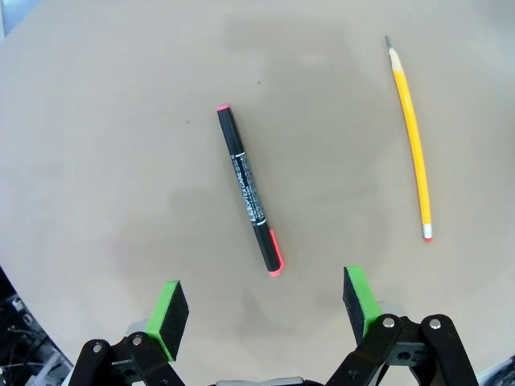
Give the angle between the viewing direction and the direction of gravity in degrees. approximately 21°
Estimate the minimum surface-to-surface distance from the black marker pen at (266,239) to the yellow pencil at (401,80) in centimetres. approximately 11 cm
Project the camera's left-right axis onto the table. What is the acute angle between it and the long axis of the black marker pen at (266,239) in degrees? approximately 72°
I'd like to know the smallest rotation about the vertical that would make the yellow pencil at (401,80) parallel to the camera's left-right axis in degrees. approximately 70°
